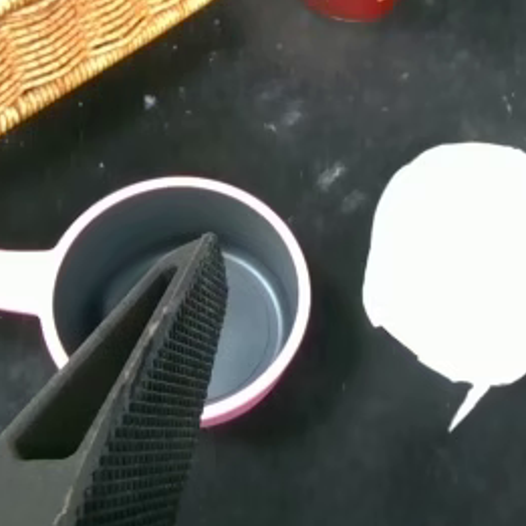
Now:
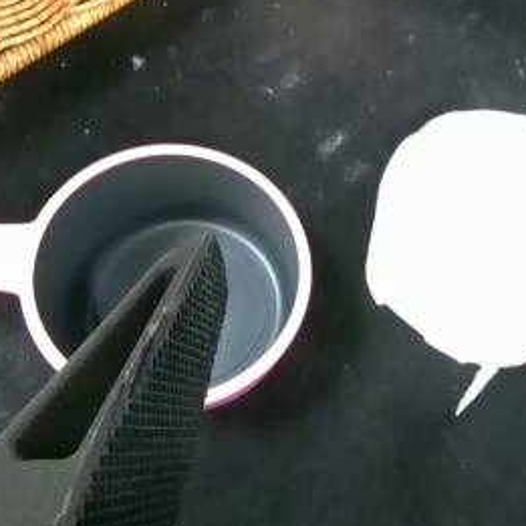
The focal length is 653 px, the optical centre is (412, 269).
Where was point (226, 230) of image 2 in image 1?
[231, 257]
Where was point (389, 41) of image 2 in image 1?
[385, 79]
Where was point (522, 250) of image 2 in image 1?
[510, 274]
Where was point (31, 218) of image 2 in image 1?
[49, 246]
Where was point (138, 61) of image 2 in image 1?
[149, 100]
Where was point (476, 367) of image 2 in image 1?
[468, 386]
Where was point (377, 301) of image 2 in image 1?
[374, 323]
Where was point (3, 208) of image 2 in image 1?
[23, 237]
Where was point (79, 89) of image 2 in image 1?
[94, 126]
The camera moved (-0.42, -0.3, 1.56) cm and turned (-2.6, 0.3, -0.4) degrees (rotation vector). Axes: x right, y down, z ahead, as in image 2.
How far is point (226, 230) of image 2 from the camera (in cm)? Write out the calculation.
Same point in image 1: (231, 257)
Lens distortion: small
With the camera's turn undone = (231, 257) rotated by (2.6, -0.3, 0.4) degrees = (227, 226)
Disparity in y = 226 - 230 = -4 px, too small to triangulate
Depth by eye ≈ 26.3 cm
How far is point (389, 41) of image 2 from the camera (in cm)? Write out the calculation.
Same point in image 1: (385, 79)
Lens distortion: small
With the camera's turn undone = (385, 79) rotated by (2.6, -0.3, 0.4) degrees = (383, 46)
Disparity in x = 383 - 389 = -6 px, too small to triangulate
Depth by eye ≈ 31.2 cm
